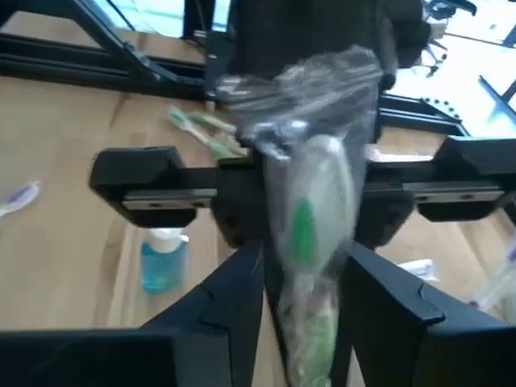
Q: I want to know the distance between the gripper fingertips and the blue bottle at column 165, row 259. Answer in inches.
A: Approximately 6.9 inches.
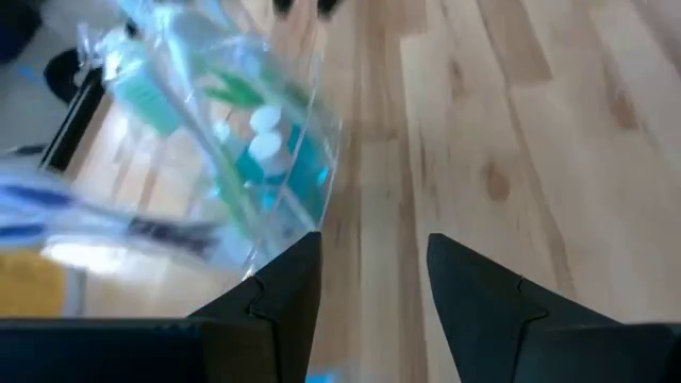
Q: I want to know the distance between the gripper fingertips and the holder at column 266, row 160. Answer in inches.
A: Approximately 5.4 inches.
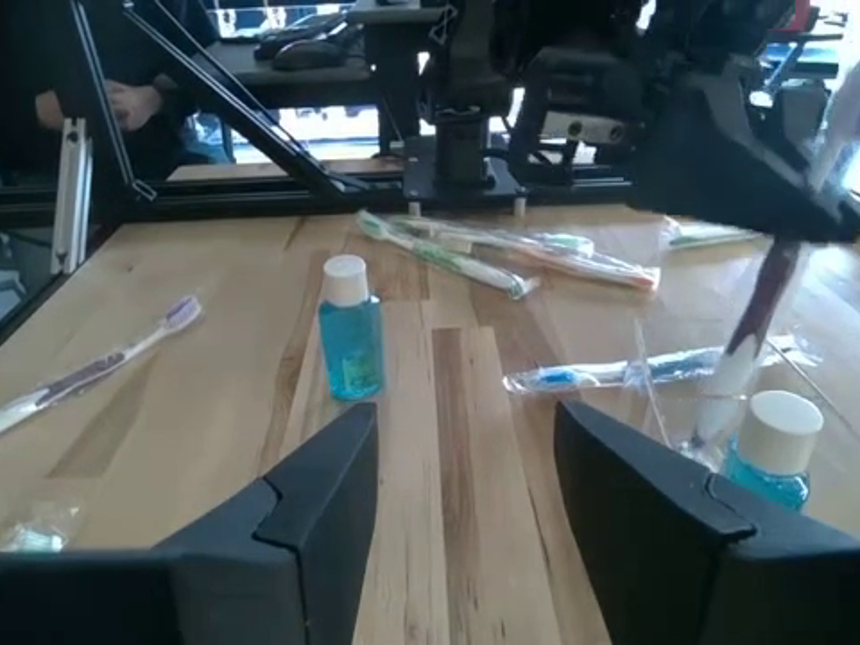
Q: I want to know the distance between the gripper fingertips and the small blue bottle at column 769, row 447. Answer in inches.
A: Approximately 5.3 inches.
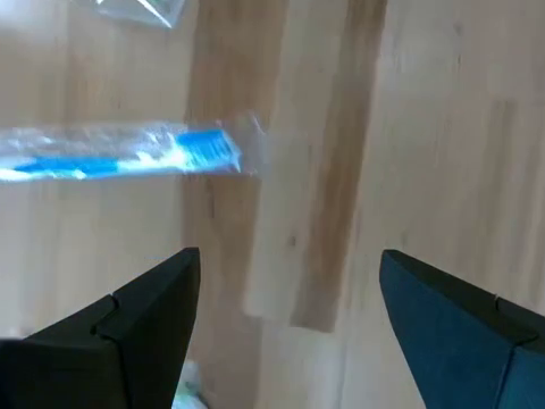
Q: I want to know the distance between the gripper fingertips and the blue wrapped toothbrush at column 89, row 159. Answer in inches.
A: Approximately 5.6 inches.
